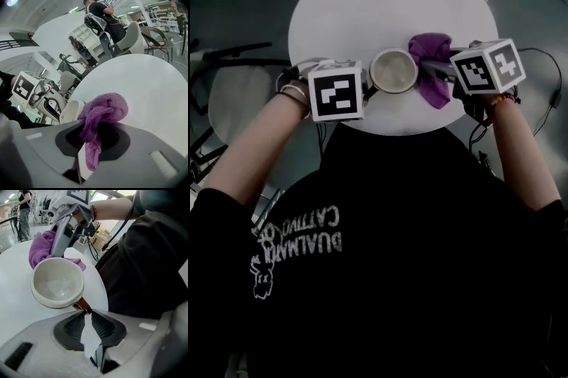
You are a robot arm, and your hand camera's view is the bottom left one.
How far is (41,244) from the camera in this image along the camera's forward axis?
6.5 centimetres

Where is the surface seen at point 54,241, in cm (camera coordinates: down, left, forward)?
(-7.6, 6.6, 6.9)

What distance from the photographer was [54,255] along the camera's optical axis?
86 mm

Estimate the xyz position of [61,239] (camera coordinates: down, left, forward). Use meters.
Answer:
(-0.082, 0.056, 0.074)

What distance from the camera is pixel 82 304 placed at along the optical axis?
0.343 feet

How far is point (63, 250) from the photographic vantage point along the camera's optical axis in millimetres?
92

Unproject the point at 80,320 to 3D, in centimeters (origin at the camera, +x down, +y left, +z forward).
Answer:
(6.9, 2.4, 9.3)

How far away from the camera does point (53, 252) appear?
0.263 feet

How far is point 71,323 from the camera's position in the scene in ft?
0.215

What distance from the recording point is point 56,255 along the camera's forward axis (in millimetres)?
88

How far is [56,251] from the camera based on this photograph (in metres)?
0.082

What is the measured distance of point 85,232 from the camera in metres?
0.117
